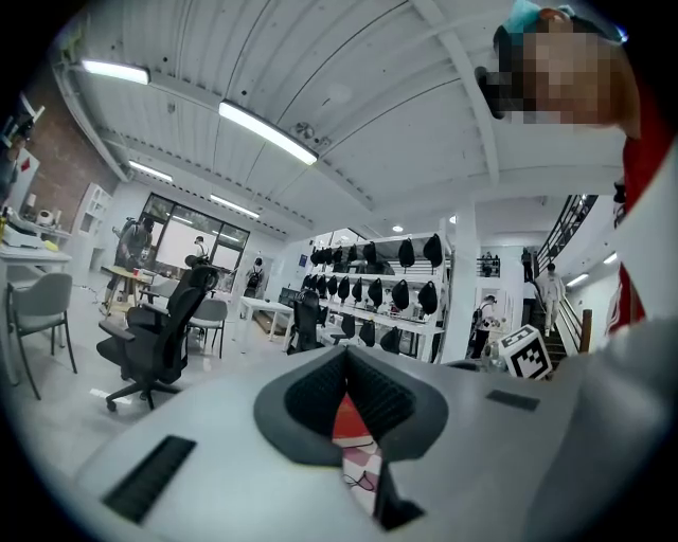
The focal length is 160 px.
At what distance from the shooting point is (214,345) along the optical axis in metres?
1.804

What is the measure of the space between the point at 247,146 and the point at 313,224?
8.386ft

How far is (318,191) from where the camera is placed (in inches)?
107.53

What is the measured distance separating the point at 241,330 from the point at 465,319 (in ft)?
11.869

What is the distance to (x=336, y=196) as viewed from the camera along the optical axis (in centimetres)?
279.2

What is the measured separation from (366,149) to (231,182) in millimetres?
2862

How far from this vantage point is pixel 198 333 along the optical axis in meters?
1.878

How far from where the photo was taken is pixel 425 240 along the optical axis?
142.2 cm

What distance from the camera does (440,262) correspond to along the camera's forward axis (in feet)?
3.920

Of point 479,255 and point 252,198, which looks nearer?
point 252,198

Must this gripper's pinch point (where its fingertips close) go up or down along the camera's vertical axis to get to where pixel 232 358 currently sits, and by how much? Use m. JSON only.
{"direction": "down", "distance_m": 1.138}

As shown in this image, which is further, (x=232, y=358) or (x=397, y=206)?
(x=397, y=206)

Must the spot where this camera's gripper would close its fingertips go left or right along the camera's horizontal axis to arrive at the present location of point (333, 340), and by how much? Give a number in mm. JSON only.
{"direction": "left", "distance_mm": 114}

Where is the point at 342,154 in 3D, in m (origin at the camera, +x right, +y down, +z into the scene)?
(-0.001, -1.498, 1.827)

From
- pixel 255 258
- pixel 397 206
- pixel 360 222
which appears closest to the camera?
pixel 397 206

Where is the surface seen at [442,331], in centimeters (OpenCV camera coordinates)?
(96.3, 61.7, 134.3)

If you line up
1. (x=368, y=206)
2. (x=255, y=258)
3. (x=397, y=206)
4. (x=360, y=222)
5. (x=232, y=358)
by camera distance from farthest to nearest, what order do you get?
1. (x=255, y=258)
2. (x=360, y=222)
3. (x=368, y=206)
4. (x=397, y=206)
5. (x=232, y=358)

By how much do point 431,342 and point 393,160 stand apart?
2.059 m

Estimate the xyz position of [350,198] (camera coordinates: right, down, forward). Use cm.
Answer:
(12.0, -114.1, 247.3)

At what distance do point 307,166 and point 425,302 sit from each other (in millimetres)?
2382

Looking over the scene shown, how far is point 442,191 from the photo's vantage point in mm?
1835

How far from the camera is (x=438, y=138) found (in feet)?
4.156

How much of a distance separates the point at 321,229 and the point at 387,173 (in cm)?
232.8

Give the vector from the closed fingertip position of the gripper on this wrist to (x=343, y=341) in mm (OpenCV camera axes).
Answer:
(3, 777, 1606)

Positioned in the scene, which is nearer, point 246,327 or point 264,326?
point 246,327

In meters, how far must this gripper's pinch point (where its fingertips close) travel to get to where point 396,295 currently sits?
1.300

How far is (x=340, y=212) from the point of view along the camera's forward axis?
3316mm
